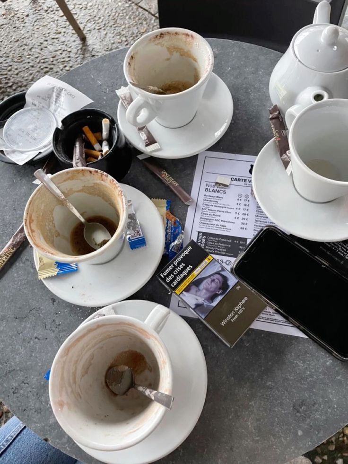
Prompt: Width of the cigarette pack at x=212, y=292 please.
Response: ~5.0 cm.

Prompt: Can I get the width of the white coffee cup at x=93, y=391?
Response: ~10.3 cm.

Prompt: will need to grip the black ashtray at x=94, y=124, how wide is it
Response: ~8.5 cm.

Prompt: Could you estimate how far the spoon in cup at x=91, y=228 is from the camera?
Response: ~52.9 cm.

